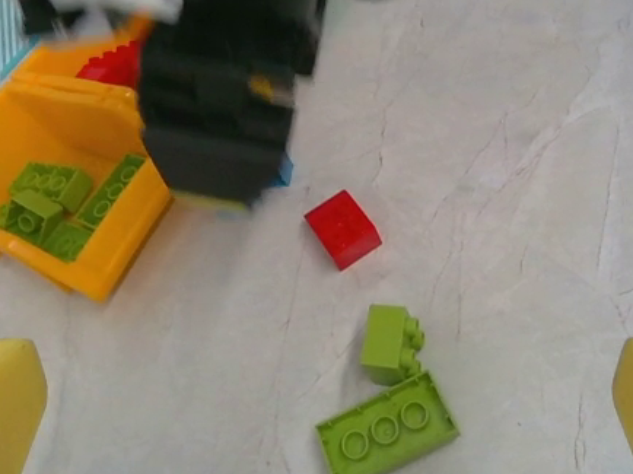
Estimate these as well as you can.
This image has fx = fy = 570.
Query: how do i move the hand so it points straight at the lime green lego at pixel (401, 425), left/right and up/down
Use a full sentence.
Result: Along its own axes, the gripper should go toward the lime green lego at pixel (401, 425) by 3.7cm to the right and 16.6cm down.
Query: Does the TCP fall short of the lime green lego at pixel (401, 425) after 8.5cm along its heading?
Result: Yep.
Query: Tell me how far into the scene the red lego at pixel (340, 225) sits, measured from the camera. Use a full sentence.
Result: Measured from the camera, the red lego at pixel (340, 225) is 34.6cm away.
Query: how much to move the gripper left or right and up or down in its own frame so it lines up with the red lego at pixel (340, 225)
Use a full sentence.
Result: It's 1.0cm to the right and 11.8cm down in the gripper's frame.
